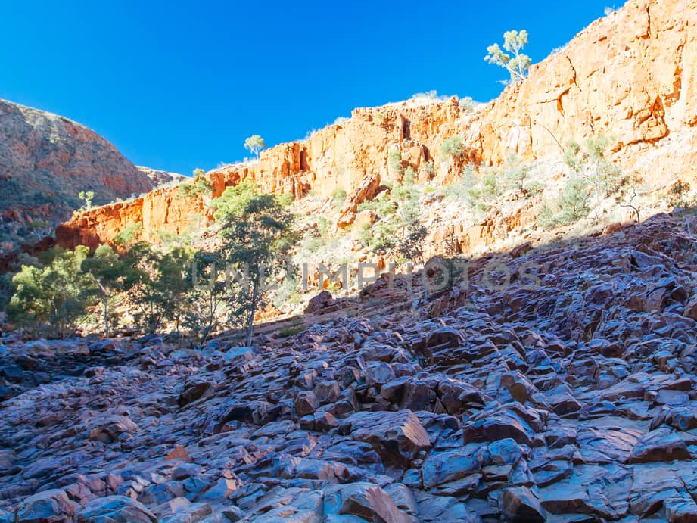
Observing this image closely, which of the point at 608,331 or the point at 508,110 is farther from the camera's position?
the point at 508,110

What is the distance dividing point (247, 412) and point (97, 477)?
2594mm

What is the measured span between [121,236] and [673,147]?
46.7 meters

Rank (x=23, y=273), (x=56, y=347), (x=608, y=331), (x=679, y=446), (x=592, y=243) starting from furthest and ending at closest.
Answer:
1. (x=23, y=273)
2. (x=56, y=347)
3. (x=592, y=243)
4. (x=608, y=331)
5. (x=679, y=446)

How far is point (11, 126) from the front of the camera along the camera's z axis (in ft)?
269

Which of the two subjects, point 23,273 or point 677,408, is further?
point 23,273

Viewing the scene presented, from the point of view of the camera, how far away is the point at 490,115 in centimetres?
3907

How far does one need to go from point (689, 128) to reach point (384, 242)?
17.1 m

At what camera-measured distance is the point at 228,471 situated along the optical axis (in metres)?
5.77

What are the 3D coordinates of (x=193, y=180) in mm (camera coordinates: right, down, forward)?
(-15202, -7950, 52117)

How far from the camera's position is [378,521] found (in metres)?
4.19

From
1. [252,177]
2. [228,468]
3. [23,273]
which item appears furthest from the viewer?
[252,177]

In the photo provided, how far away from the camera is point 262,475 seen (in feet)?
18.5

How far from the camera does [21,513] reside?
4753 mm

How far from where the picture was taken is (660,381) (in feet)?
21.0

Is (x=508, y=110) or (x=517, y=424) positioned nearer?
(x=517, y=424)

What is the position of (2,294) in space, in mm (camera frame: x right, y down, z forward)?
(-29462, 2891, 45396)

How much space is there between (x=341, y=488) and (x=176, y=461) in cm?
289

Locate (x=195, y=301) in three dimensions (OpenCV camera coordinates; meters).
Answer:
(-8.31, 2.22, 28.74)

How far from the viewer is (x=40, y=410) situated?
1249cm

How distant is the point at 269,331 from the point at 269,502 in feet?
59.1

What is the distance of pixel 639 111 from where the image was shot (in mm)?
29240

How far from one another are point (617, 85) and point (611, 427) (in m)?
30.4
